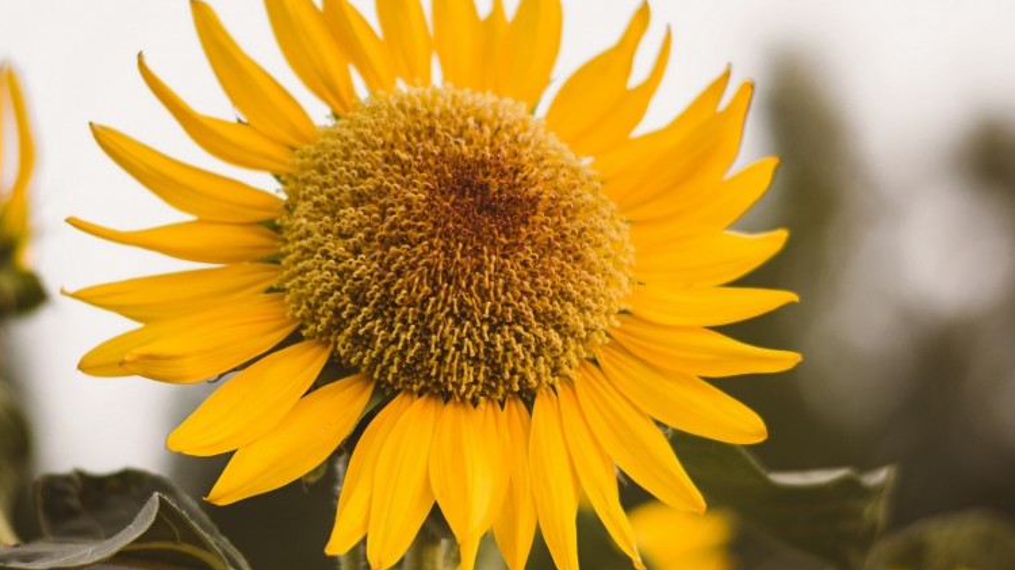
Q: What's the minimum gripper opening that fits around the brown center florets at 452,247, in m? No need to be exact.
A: Best guess: 0.08 metres.
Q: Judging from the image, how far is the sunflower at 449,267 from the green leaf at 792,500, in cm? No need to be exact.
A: ~10 centimetres
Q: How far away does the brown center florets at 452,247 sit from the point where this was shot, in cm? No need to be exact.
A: Depth: 41 centimetres.
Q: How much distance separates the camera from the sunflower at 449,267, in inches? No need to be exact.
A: It's 16 inches away.
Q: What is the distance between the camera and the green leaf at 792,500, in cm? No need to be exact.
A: Roughly 42 centimetres.
